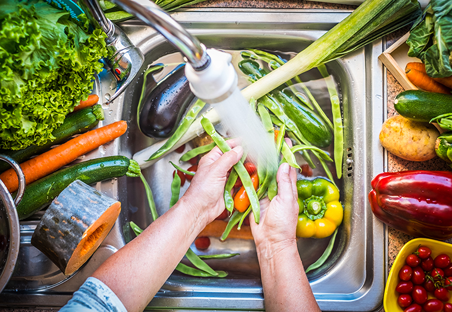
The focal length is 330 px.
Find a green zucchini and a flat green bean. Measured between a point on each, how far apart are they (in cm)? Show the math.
Green zucchini: pixel (71, 175), depth ≈ 49.7 cm
Flat green bean: pixel (237, 167), depth ≈ 50.7 cm
Offset across the image ≈ 24.8 cm
Depth offset = 50.7 − 49.7 = 1.0 cm
Straight-line distance = √(offset across the image² + depth offset²) = √(24.8² + 1.0²) = 24.8 cm
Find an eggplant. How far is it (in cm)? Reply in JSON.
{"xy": [164, 104], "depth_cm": 53.0}
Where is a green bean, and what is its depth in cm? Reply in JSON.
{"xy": [335, 120], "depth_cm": 53.5}
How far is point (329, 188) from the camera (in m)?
0.529
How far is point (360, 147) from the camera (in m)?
0.517
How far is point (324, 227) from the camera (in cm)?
52.0
